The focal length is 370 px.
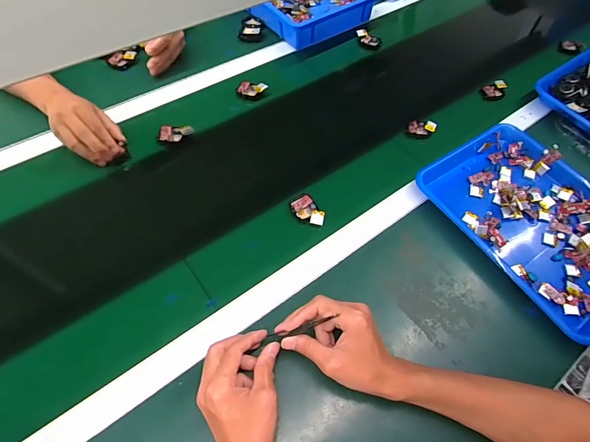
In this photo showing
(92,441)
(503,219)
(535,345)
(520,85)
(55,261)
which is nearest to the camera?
(92,441)

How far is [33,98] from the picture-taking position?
25.98 inches

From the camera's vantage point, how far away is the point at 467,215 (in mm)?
555

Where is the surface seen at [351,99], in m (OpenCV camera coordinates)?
(0.183, -0.393, 1.188)

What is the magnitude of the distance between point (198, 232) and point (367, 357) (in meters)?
0.614

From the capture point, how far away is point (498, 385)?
1.278ft

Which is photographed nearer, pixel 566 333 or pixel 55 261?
pixel 566 333

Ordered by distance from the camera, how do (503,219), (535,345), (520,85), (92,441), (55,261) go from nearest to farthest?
(92,441), (535,345), (503,219), (520,85), (55,261)

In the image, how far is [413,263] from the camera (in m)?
0.526

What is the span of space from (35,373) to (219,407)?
21.5 cm

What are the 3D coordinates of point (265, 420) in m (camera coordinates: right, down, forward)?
(-0.029, 0.201, 0.380)

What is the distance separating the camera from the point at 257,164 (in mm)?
875

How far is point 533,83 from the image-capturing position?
0.698 m

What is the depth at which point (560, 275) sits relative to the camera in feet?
1.663

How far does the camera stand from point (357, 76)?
1.183 meters

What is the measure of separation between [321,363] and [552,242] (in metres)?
0.407

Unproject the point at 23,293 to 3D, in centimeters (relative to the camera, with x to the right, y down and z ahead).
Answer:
(-55.3, 14.9, 82.2)

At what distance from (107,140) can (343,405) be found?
0.525 metres

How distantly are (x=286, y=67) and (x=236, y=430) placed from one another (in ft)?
2.145

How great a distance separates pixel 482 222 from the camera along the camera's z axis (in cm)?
55.0

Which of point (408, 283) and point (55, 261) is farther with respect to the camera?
point (55, 261)

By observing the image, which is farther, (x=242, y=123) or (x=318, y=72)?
(x=242, y=123)

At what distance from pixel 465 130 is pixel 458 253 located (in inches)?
12.52
